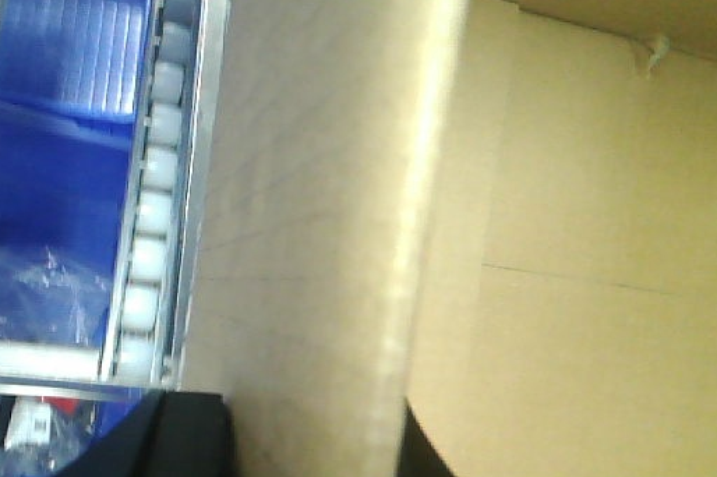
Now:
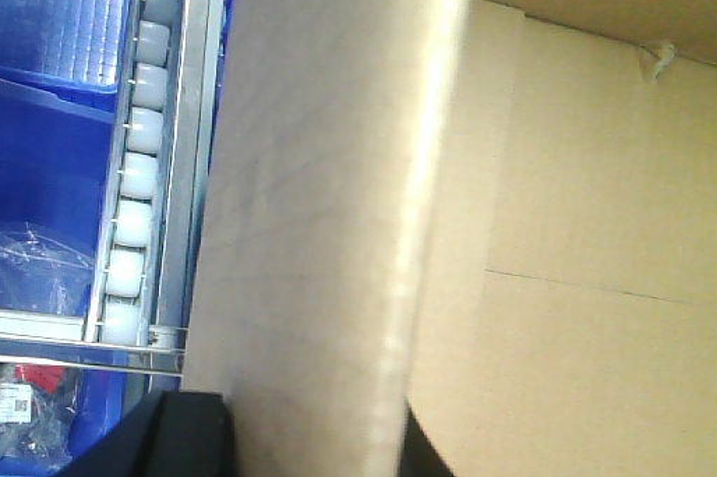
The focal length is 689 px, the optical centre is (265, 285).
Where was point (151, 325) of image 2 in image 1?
[165, 359]
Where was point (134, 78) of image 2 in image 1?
[149, 117]
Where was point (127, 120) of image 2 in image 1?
[142, 158]
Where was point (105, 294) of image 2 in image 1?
[120, 330]
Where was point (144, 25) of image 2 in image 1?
[160, 63]
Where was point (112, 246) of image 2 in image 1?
[127, 281]
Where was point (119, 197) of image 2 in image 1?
[134, 231]
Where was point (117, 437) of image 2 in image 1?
on the gripper
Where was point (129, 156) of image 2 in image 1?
[143, 193]
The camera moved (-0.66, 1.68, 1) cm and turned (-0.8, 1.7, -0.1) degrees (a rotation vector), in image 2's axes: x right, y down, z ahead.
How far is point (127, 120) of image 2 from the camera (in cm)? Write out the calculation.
Same point in image 1: (142, 158)
Lens distortion: small
With the camera's turn undone = (142, 158) rotated by (0.8, -1.7, 0.1) degrees = (121, 147)
Shift in y = 147 - 120 = 27 px
Pixels from centre = 147 - 285 = -138 px
Depth = (focal length × move down - pixels from centre × move ahead) / shift = (689 × 1.68 - (-138) × 1) / 27 = (1157.52 - (-138)) / 27 = 1295.52 / 27 = 48.0 cm
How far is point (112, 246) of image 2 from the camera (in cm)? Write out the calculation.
Same point in image 1: (127, 281)
Lens distortion: small
With the camera's turn undone = (127, 281) rotated by (0.8, -1.7, 0.1) degrees = (106, 271)
Shift in y = 271 - 246 = 25 px
Pixels from centre = 271 - 285 = -14 px
Depth = (focal length × move down - pixels from centre × move ahead) / shift = (689 × 1.68 - (-14) × 1) / 25 = (1157.52 - (-14)) / 25 = 1171.52 / 25 = 46.9 cm
